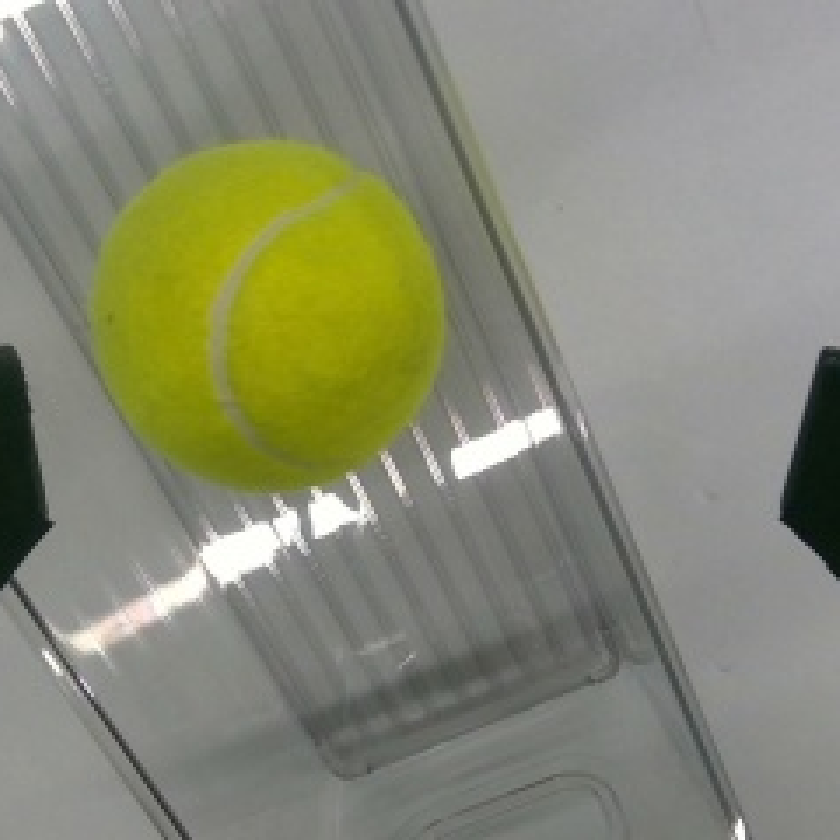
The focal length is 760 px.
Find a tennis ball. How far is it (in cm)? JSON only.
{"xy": [264, 316], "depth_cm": 11.8}
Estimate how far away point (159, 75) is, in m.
0.166
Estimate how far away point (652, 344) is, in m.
0.189
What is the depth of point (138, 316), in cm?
12.2
